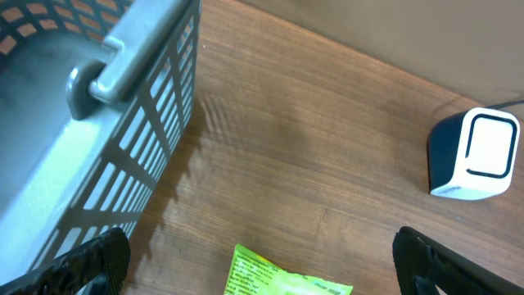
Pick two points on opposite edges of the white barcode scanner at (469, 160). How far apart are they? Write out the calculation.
Real size ≈ 13.6 cm
Endpoints: (464, 199), (477, 107)
Size in pixels = sqrt((477 - 464)^2 + (199 - 107)^2) = 93 px
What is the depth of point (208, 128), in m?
0.384
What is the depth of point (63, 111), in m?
0.338
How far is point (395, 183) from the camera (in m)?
0.408
